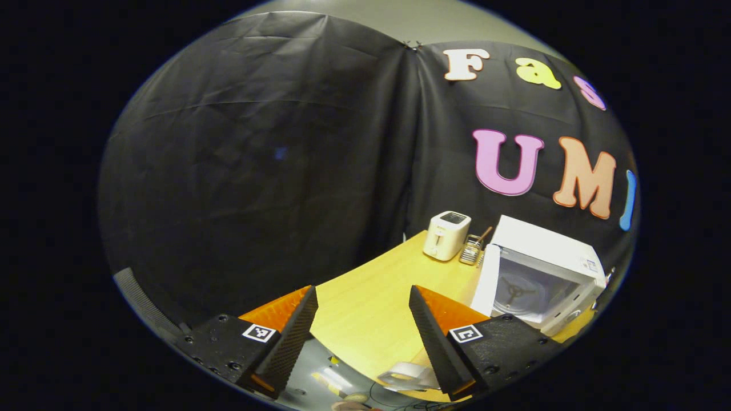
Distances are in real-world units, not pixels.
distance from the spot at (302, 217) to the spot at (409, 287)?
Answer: Around 41.1 cm.
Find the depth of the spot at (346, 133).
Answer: Around 60.8 cm.
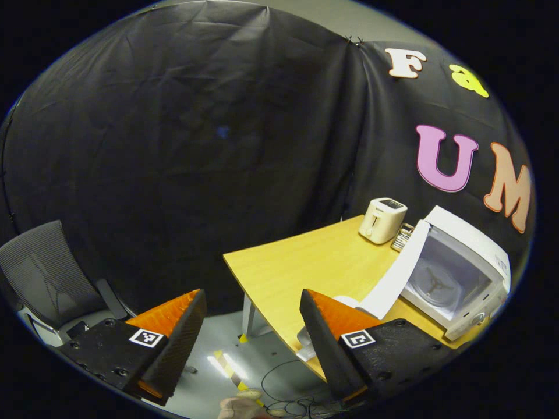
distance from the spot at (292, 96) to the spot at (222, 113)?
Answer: Around 29.7 cm.
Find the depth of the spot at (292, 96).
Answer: Around 59.8 cm.
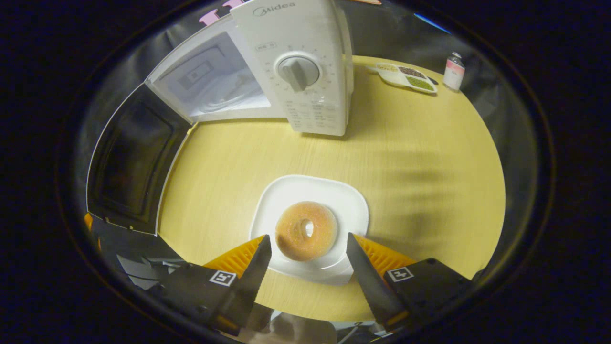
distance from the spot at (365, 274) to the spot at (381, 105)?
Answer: Around 29.5 cm.
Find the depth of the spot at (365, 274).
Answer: Around 8.2 cm.
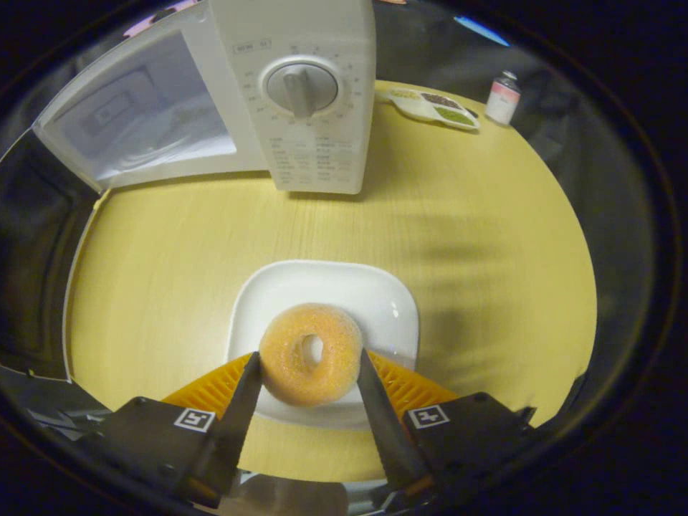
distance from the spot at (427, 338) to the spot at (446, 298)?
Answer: Around 4.1 cm.
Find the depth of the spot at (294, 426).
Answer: Around 13.0 cm.
